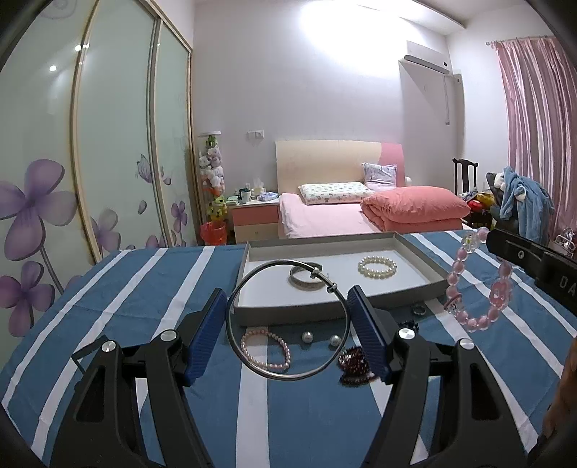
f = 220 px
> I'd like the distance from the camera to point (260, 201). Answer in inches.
81.5 in
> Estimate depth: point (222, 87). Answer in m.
1.877 m
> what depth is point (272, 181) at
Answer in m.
2.279 m
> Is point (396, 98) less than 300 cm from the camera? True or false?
true
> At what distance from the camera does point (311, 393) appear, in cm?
17.0 cm
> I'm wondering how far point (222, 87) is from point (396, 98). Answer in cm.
197.1 cm
